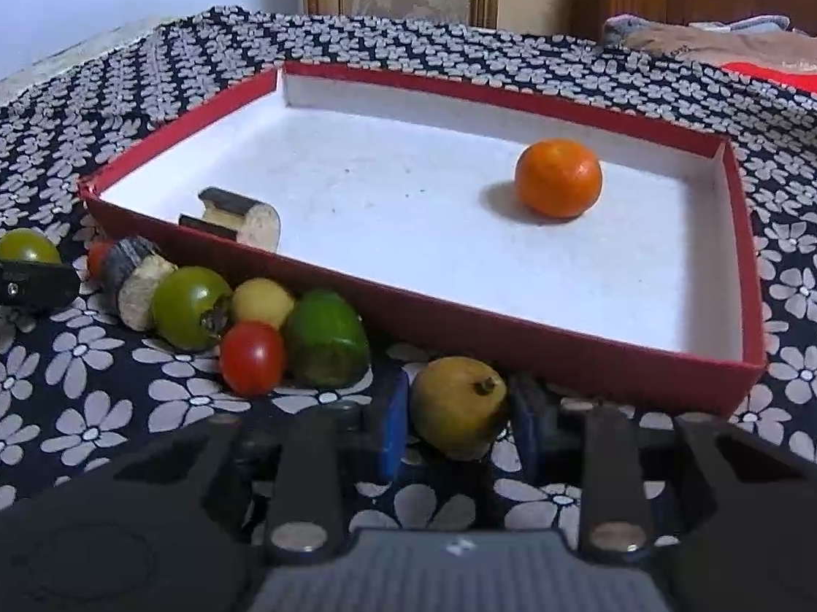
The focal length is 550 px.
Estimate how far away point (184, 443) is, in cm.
7.6
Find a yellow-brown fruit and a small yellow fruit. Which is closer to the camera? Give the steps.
Yellow-brown fruit: at (461, 405), depth ≈ 13.3 cm
Small yellow fruit: at (262, 302), depth ≈ 19.7 cm
Comparison: 13.3 < 19.7
Closer to the camera: yellow-brown fruit
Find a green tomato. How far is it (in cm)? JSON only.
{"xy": [189, 307], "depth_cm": 19.1}
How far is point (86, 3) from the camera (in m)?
0.786
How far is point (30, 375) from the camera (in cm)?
17.0
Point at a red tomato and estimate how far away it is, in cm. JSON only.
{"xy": [251, 358], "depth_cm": 17.6}
